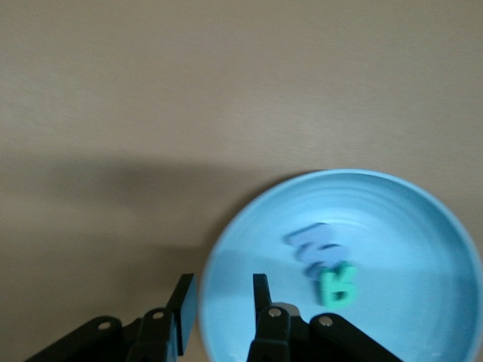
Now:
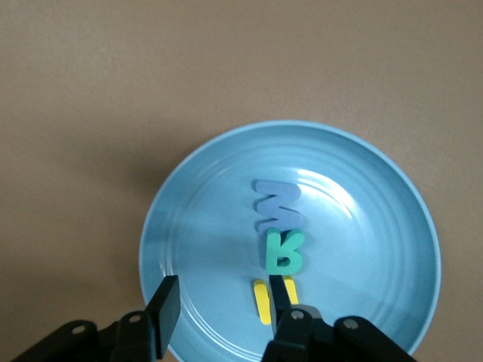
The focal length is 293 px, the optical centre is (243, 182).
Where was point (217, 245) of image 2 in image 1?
[274, 299]
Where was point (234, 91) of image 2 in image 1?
[251, 152]
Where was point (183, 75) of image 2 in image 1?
[198, 149]
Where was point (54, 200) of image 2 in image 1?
[102, 300]
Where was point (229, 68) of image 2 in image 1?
[241, 132]
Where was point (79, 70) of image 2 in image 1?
[95, 170]
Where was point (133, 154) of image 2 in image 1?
[170, 236]
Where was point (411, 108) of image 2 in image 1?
[414, 127]
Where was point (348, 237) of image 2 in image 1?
[390, 257]
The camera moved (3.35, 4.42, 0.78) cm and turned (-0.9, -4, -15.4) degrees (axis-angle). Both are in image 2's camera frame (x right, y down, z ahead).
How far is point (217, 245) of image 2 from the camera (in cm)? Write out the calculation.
In image 1: (274, 299)
Lens distortion: small
With the camera's turn undone = (274, 299) rotated by (0.9, 4, 15.4) degrees = (263, 301)
Shift in y = 301 - 245 = 56 px
Pixels from centre = 301 - 182 = 119 px
Depth = (focal length * move down - pixels from centre * move ahead) / shift = (293 * 4.42 - 119 * 0.78) / 56 = (1295.06 - 92.82) / 56 = 1202.24 / 56 = 21.5 cm
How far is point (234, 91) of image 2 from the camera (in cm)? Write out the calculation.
In image 1: (251, 152)
Lens distortion: small
With the camera's turn undone = (251, 152) rotated by (0.9, 4, 15.4) degrees = (280, 153)
Shift in y = 153 - 91 = 62 px
Pixels from centre = 153 - 182 = -29 px
Depth = (focal length * move down - pixels from centre * move ahead) / shift = (293 * 4.42 - (-29) * 0.78) / 62 = (1295.06 - (-22.62)) / 62 = 1317.68 / 62 = 21.3 cm
